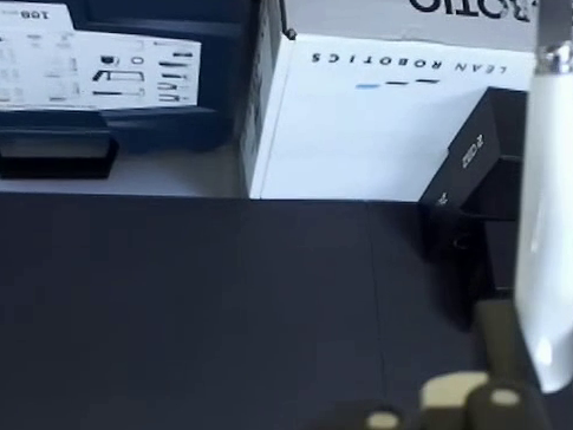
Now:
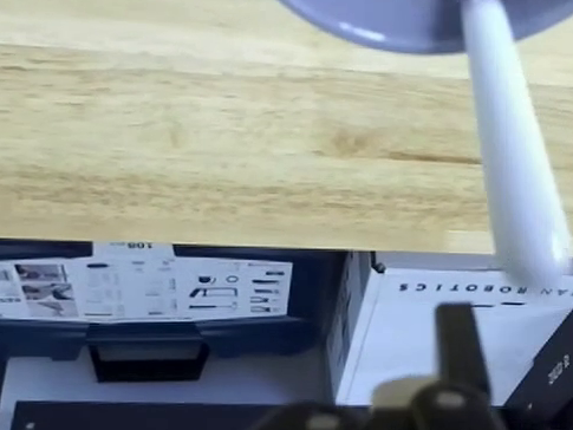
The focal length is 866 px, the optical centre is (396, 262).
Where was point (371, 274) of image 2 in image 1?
[282, 42]
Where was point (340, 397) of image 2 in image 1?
[255, 192]
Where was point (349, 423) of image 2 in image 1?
on the gripper
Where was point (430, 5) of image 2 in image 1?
out of view
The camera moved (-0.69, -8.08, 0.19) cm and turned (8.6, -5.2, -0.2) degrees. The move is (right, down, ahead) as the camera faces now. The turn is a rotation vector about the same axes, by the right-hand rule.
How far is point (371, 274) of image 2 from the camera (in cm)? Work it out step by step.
Match in image 1: (282, 42)
Lens distortion: small
Without the rotation = (282, 42) rotated by (-8.6, 5.2, 0.2) degrees = (364, 177)
Parallax in y = 177 - 274 = -97 px
Pixels from centre = 177 - 262 = -85 px
Depth = (focal length * move down - pixels from centre * move ahead) / parallax = (866 * (-8.08) - (-85) * 0.19) / (-97) = (-6997.28 - (-16.15)) / (-97) = -6981.13 / (-97) = 72.0 cm
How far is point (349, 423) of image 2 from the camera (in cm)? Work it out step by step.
Match in image 1: it moves with the camera, so can't triangulate
Depth by eye ~ 12.0 cm
